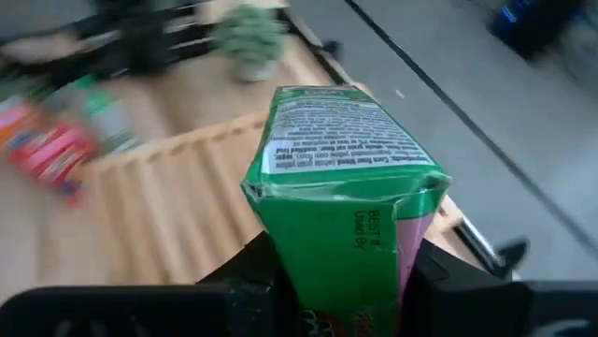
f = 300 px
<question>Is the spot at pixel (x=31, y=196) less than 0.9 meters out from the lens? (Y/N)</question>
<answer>Y</answer>
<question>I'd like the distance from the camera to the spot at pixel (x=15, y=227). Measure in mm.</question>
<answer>457</answer>
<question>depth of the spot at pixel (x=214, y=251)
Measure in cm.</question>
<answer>32.5</answer>
